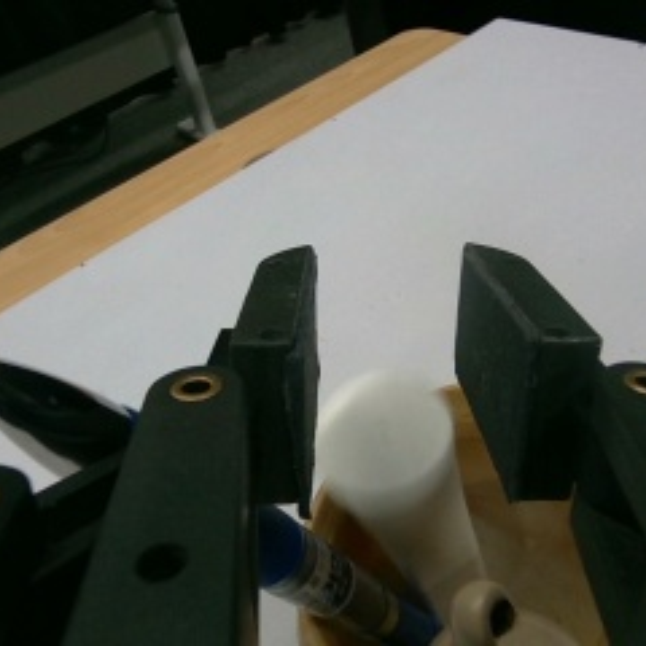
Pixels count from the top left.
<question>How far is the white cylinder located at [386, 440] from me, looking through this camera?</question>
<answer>4.1 inches</answer>
